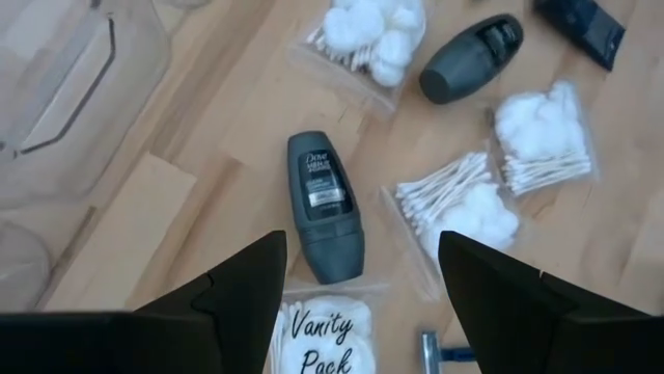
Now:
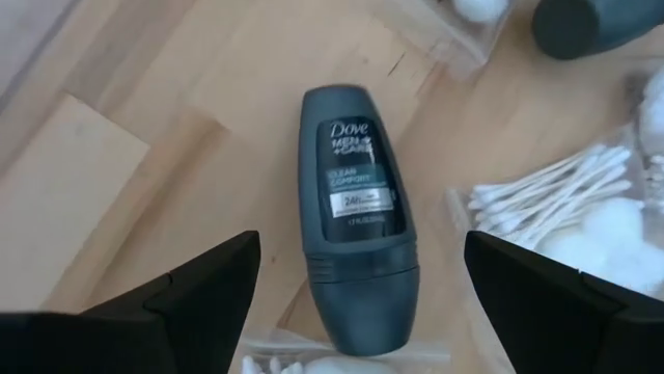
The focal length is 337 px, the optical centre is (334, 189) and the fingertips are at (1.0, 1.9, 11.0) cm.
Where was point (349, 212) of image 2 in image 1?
[319, 203]
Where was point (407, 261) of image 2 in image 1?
[355, 227]
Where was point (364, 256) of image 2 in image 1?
[330, 225]
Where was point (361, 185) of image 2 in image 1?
[325, 187]
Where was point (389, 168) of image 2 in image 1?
[341, 177]
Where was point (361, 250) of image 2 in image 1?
[328, 222]
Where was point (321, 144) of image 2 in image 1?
[301, 167]
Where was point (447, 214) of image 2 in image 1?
[383, 202]
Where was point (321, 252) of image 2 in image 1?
[306, 227]
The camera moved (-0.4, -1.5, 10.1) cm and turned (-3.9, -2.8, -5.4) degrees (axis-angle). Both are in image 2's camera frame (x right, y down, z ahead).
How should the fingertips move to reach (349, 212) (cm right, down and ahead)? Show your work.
Match in image 1: (319, 203)
Lens distortion: small
With the camera's turn undone = (319, 203) rotated by (3.9, 2.8, 5.4) degrees = (335, 179)
Shift in y = 179 - 212 = -33 px
Pixels from centre = 179 - 189 = -10 px
Depth = (focal length * move down - pixels from centre * move ahead) / shift = (337 * (-1.5) - (-10) * 10.1) / (-33) = (-505.5 - (-101)) / (-33) = -404.5 / (-33) = 12.3 cm
Right of the camera = (x - centre x) * depth / focal length = (349 - 334) * 12.3 / 337 = 0.5 cm
Down from the camera = (y - centre y) * depth / focal length = (212 - 189) * 12.3 / 337 = 0.8 cm
Offset = (right, down, depth) - fingertips = (0.5, 0.8, 12.3) - (1.0, 1.9, 11.0) = (-0.5, -1.1, 1.3) cm
Would the fingertips close on that exact spot? no
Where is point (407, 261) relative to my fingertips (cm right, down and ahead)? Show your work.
Match in image 1: (355, 227)
Lens distortion: small
With the camera's turn undone = (355, 227) rotated by (3.9, 2.8, 5.4) degrees = (369, 207)
Shift in y = 207 - 261 = -54 px
Pixels from centre = 207 - 189 = 18 px
Depth = (focal length * move down - pixels from centre * move ahead) / shift = (337 * (-1.5) - 18 * 10.1) / (-54) = (-505.5 - 181.8) / (-54) = -687.3 / (-54) = 12.7 cm
Right of the camera = (x - centre x) * depth / focal length = (407 - 334) * 12.7 / 337 = 2.8 cm
Down from the camera = (y - centre y) * depth / focal length = (261 - 189) * 12.7 / 337 = 2.7 cm
Offset = (right, down, depth) - fingertips = (2.8, 2.7, 12.7) - (1.0, 1.9, 11.0) = (1.8, 0.8, 1.7) cm
Would the fingertips close on that exact spot? maybe
